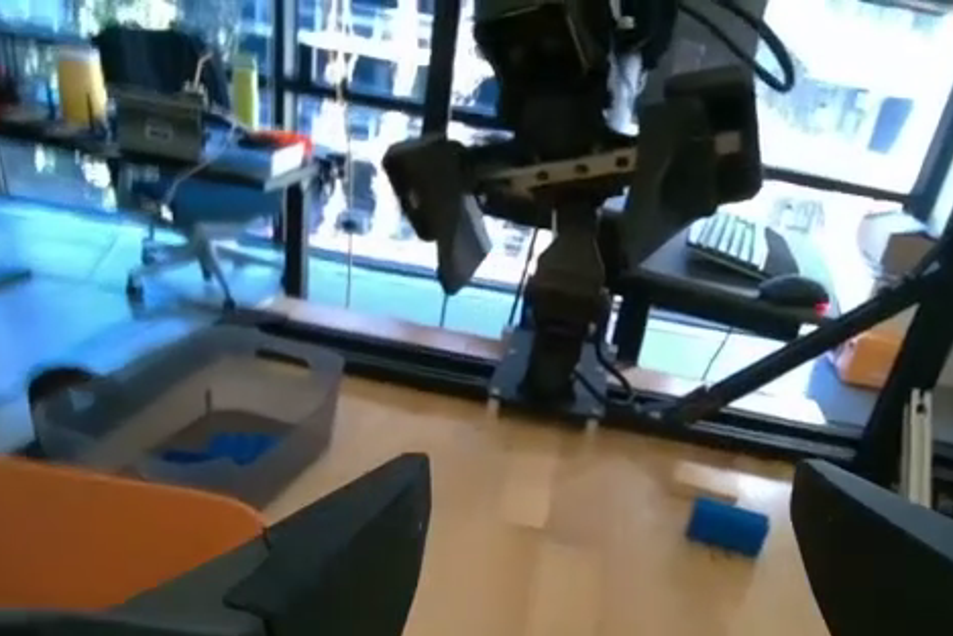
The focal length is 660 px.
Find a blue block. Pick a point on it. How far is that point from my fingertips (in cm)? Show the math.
Where the fingertips would meet: at (615, 488), depth ≈ 11.0 cm
Blue block: at (725, 526), depth ≈ 56.0 cm
Ahead = object depth − fingertip depth = 56.0 − 11.0 = 45.0 cm
Right of the fingertips ≈ 13.6 cm
Down from the fingertips ≈ 11.2 cm
Straight-line distance = √(ahead² + right² + down²) = √(45.0² + 13.6² + 11.2²) = 48.3 cm
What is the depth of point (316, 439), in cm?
56.2
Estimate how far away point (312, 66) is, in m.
3.213
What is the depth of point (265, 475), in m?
0.490
